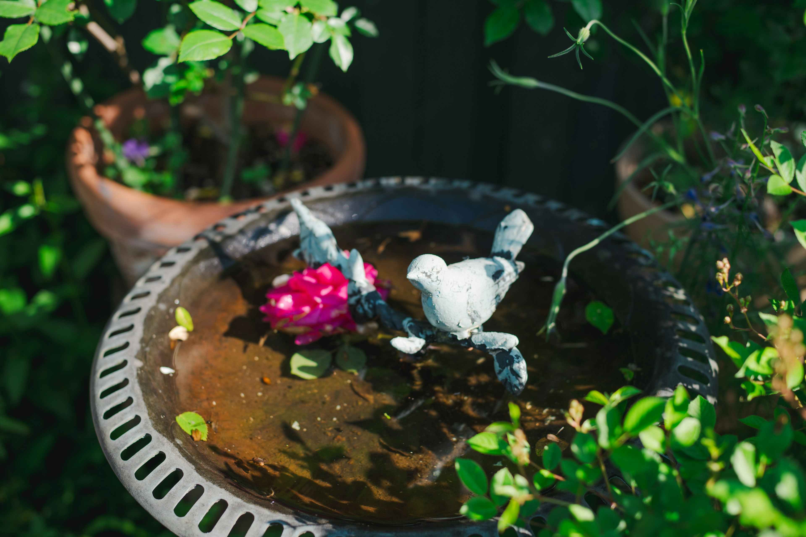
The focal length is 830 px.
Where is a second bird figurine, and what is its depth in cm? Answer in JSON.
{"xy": [471, 279], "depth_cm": 54.1}
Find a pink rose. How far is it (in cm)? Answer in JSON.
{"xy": [313, 303], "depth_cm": 61.3}
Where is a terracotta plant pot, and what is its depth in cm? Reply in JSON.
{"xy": [182, 217], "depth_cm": 86.5}
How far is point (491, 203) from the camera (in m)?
0.72
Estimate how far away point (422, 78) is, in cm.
116.9
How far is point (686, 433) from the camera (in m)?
0.43
